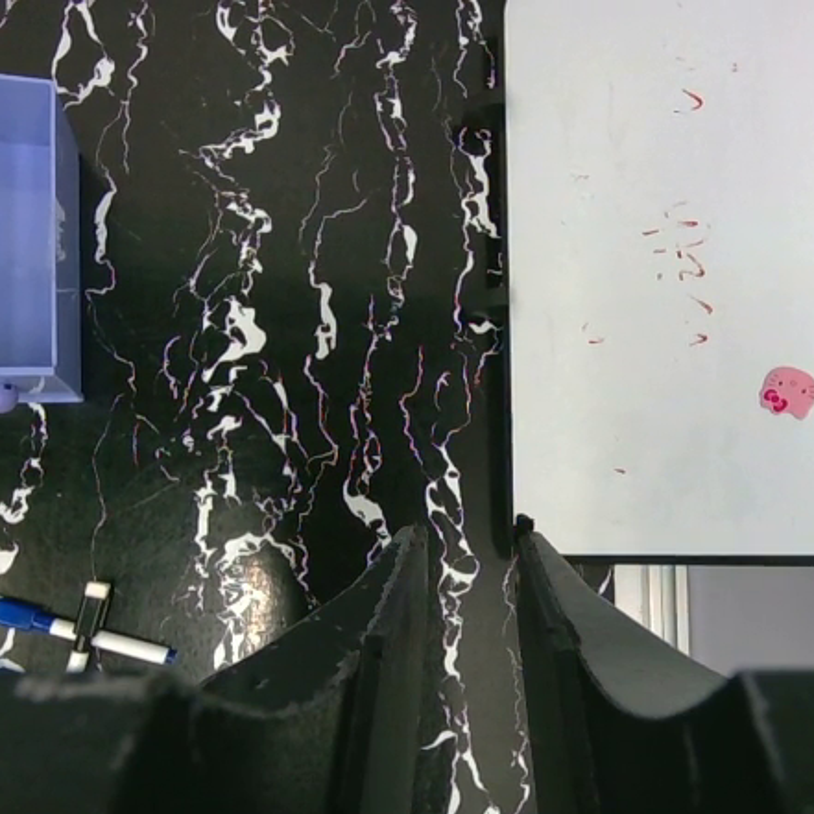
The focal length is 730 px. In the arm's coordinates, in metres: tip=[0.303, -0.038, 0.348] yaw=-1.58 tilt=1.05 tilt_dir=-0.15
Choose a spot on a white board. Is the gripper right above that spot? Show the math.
White board: at (807, 167)
Going straight down, the gripper lands at: (347, 561)
Error right in the picture ≈ 0.220 m
Error up in the picture ≈ 0.202 m
Picture right, in the arm's axes = (cos(yaw), sin(yaw)) = (cos(-1.58), sin(-1.58)) = (-0.009, -1.000)
Picture up, in the arm's axes = (-sin(yaw), cos(yaw)) = (1.000, -0.009)
Move = error right * picture right + error up * picture up = 0.220 * (-0.009, -1.000) + 0.202 * (1.000, -0.009) = (0.200, -0.222) m
New position = tip + move = (0.303, -0.038) + (0.200, -0.222) = (0.503, -0.260) m
Length of the move = sqrt(0.200^2 + (-0.222)^2) = 0.299 m
Lined up (within 0.02 m)? 0.299 >= 0.02, so no
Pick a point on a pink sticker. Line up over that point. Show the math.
Pink sticker: at (790, 388)
Going straight down, the gripper lands at: (347, 561)
Error right in the picture ≈ 0.212 m
Error up in the picture ≈ 0.086 m
Picture right, in the arm's axes = (cos(yaw), sin(yaw)) = (cos(-1.58), sin(-1.58)) = (-0.009, -1.000)
Picture up, in the arm's axes = (-sin(yaw), cos(yaw)) = (1.000, -0.009)
Move = error right * picture right + error up * picture up = 0.212 * (-0.009, -1.000) + 0.086 * (1.000, -0.009) = (0.084, -0.213) m
New position = tip + move = (0.303, -0.038) + (0.084, -0.213) = (0.387, -0.251) m
Length of the move = sqrt(0.084^2 + (-0.213)^2) = 0.229 m
Lined up before moving (within 0.02 m)? 0.229 >= 0.02, so no
